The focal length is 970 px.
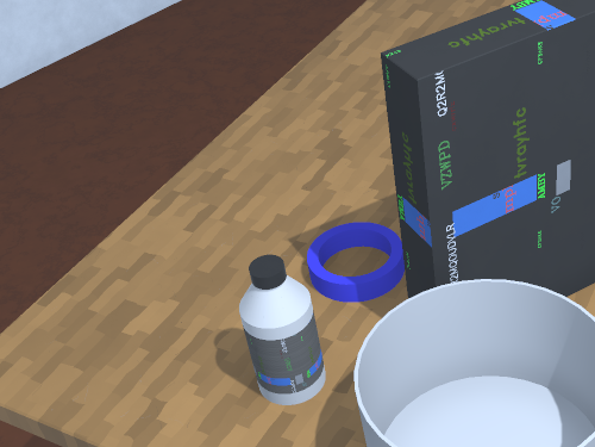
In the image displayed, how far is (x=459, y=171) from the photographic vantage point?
77.8 cm

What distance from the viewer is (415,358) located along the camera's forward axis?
2.723 feet

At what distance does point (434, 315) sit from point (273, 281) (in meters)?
0.139

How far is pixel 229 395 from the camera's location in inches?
35.45

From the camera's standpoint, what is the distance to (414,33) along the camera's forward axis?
55.22 inches

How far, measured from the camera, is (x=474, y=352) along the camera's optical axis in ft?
2.773

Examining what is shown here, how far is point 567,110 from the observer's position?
798 millimetres

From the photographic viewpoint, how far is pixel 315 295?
99.0cm

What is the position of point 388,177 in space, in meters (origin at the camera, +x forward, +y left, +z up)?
(1.133, -0.106, 0.054)

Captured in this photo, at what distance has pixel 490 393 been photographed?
33.25 inches

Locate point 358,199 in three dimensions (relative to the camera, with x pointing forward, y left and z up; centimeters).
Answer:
(110.7, -7.0, 2.7)

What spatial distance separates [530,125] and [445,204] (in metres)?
0.095

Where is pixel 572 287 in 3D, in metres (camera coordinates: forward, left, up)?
(0.925, -0.267, -0.062)

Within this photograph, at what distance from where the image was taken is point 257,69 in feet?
9.706

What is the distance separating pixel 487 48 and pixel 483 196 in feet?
0.434
